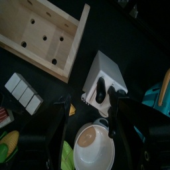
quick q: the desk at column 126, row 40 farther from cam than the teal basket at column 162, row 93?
yes
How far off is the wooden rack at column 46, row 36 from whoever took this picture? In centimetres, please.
about 31.7 centimetres
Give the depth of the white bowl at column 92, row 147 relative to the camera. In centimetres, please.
about 32.9 centimetres
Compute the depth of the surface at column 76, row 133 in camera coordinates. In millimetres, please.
about 327 millimetres
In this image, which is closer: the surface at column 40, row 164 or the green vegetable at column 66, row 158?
the surface at column 40, row 164
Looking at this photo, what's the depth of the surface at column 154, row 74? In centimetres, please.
about 38.4 centimetres
